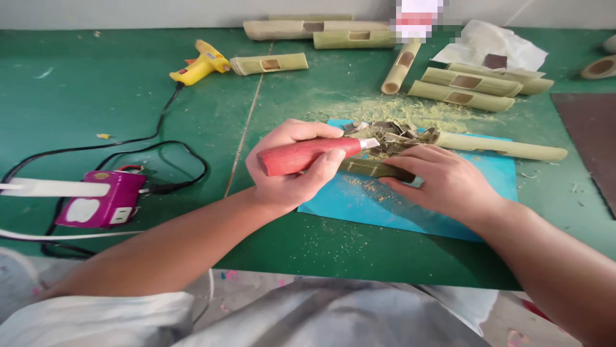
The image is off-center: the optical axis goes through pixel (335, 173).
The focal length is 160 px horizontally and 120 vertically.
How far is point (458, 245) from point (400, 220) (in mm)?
85

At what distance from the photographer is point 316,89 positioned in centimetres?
29.4

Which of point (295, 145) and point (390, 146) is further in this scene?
point (390, 146)

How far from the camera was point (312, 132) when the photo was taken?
0.411 ft

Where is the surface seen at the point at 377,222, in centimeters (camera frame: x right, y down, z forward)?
(5.8, 9.0, 21.5)

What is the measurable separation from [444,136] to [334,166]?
0.20m

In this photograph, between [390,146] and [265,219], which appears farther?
[390,146]

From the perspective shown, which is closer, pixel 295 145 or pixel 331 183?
pixel 295 145

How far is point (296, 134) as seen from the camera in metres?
0.12

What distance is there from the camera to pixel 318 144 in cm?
12.5

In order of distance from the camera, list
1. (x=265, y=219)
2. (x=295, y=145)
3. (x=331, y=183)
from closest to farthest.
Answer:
(x=295, y=145) < (x=265, y=219) < (x=331, y=183)

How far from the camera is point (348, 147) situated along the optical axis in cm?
14.2

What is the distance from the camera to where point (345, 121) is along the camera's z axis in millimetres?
265

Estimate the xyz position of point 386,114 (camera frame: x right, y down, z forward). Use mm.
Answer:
(89, -133, 271)

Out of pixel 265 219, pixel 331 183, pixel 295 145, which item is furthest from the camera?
pixel 331 183

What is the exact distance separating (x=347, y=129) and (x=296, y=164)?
6.93 inches

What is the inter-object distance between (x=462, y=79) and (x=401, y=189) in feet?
0.88

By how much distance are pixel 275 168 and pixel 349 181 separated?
5.53 inches

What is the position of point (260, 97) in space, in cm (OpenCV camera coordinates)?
(-13.9, -18.5, 29.2)

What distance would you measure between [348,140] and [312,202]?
0.13m

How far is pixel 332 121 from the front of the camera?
26.9cm

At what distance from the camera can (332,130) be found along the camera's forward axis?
5.22 inches

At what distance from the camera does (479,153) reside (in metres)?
0.24
